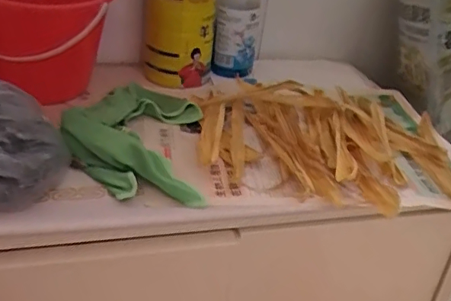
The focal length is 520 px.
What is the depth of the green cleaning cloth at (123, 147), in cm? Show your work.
Endpoints: (61, 117), (202, 117)
Real size ≈ 16.2 cm
Size in pixels = 202 − 61 = 141 px
Distance from the camera = focal length × real size ÷ size in pixels = 520 × 16.2 ÷ 141 = 59.7 cm
